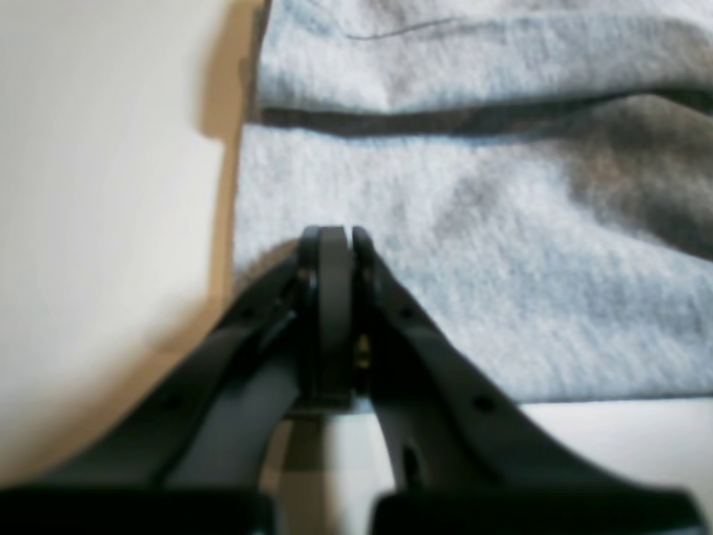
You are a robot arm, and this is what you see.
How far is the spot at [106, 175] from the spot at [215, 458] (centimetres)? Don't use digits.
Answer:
Eleven centimetres
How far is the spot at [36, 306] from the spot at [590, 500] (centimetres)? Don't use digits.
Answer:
Fifteen centimetres
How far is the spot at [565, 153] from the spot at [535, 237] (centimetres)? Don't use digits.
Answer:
Four centimetres
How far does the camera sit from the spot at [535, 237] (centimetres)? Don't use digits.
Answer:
Thirteen centimetres
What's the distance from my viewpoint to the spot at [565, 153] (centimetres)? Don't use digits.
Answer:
Fifteen centimetres
